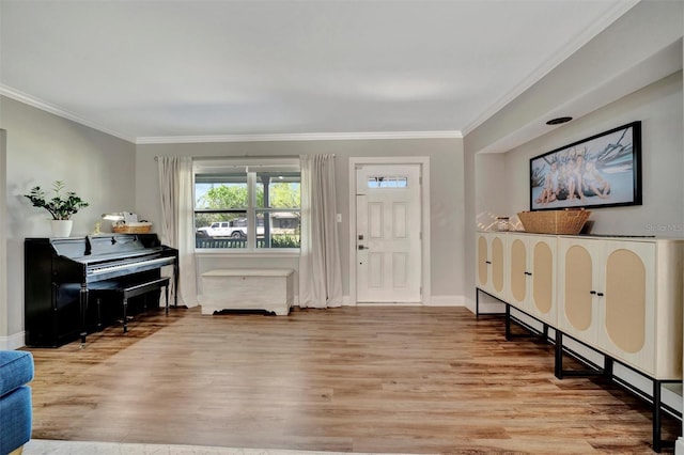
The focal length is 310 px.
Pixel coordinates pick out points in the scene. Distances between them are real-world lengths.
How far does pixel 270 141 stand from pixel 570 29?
140 inches

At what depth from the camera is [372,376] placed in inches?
95.3

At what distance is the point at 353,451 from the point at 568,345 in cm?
236

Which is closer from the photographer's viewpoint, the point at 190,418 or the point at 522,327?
the point at 190,418

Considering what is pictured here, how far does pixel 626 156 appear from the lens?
2.23m

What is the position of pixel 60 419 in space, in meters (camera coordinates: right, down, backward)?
(-1.73, 1.18, -1.91)

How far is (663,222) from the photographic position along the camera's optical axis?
2.02m

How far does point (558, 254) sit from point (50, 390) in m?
3.90

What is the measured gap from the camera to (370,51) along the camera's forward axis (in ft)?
7.59

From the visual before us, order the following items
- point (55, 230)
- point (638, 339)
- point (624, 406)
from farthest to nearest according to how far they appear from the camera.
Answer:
point (55, 230) → point (624, 406) → point (638, 339)

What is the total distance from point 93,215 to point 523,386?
493 centimetres

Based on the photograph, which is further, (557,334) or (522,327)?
(522,327)

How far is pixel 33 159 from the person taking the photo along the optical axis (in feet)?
10.4

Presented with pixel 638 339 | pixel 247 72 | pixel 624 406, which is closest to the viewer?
pixel 638 339

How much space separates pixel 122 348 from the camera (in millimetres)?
2998

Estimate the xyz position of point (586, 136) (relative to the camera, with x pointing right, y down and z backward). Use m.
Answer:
(2.08, -0.78, -2.65)

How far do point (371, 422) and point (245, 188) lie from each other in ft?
12.0

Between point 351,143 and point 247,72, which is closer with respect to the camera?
point 247,72

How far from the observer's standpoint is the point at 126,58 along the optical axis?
7.86 ft

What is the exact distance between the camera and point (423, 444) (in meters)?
1.68

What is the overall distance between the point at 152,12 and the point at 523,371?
3.63 metres

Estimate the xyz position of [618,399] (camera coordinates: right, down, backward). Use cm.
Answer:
(187, 117, -211)

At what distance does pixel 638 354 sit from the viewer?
171 centimetres
